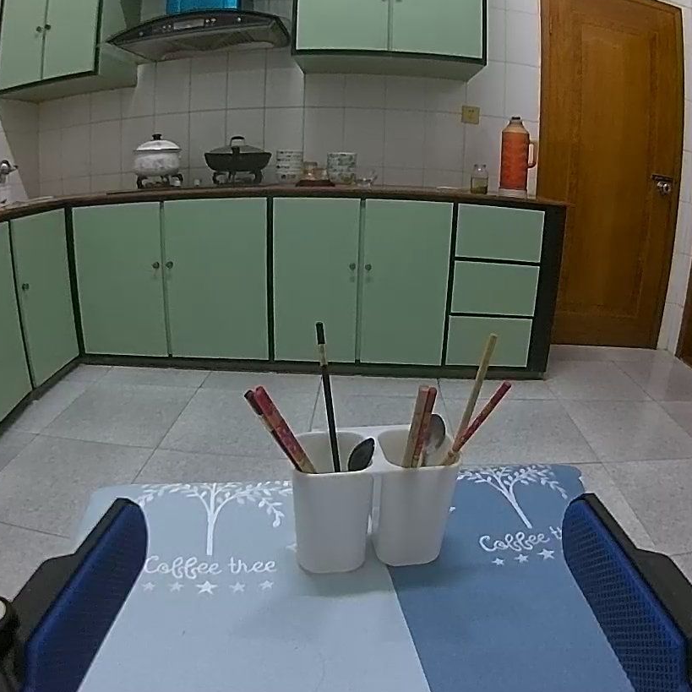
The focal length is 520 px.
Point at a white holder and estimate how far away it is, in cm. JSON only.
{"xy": [333, 506], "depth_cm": 42.9}
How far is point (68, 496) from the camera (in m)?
1.301
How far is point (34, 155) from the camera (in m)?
2.339
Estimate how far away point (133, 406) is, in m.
1.859
